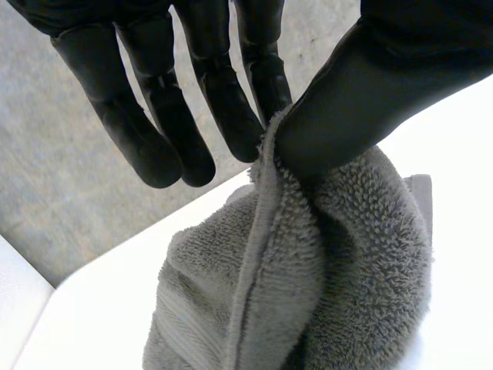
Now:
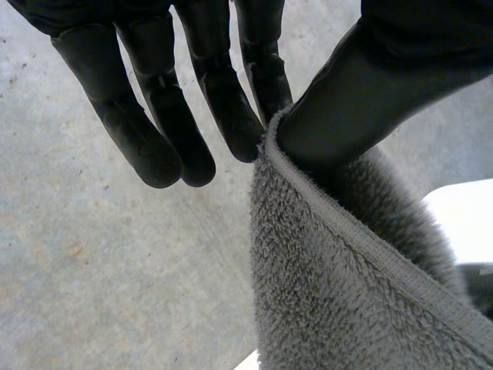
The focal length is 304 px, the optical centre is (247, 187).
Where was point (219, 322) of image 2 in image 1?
hidden
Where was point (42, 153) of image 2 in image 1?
out of view
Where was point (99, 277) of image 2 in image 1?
hidden
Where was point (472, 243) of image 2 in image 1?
out of view
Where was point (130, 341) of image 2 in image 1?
hidden
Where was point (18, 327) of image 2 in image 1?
[5, 84]
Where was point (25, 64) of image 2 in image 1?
out of view
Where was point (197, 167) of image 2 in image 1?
on the gripper
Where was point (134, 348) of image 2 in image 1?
hidden
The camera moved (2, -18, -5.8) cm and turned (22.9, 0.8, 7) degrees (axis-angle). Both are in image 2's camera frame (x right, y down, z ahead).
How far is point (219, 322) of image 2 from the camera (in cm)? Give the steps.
Same point in image 1: hidden, so can't triangulate
Estimated depth ~ 67.9 cm
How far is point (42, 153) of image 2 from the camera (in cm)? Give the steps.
Same point in image 1: out of view, so can't triangulate
Estimated depth ~ 61.2 cm
